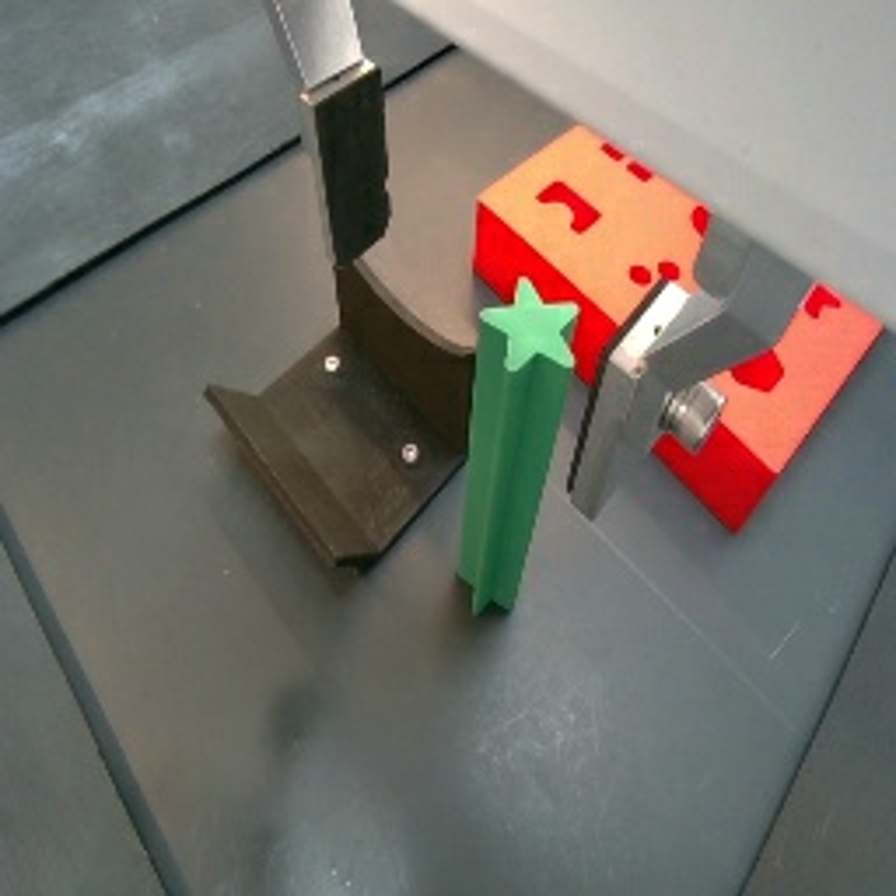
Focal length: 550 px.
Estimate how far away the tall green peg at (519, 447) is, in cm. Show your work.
True size: about 3.3 cm
Edge pixels: (470, 443), (550, 451)
Apparent size = sqrt((550 - 470)^2 + (451 - 443)^2) = 80 px
Depth = focal length * true size / apparent size = 550 * 3.3 / 80 = 22.7 cm
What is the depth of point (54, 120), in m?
0.400
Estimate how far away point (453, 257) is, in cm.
42.6
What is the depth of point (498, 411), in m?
0.200
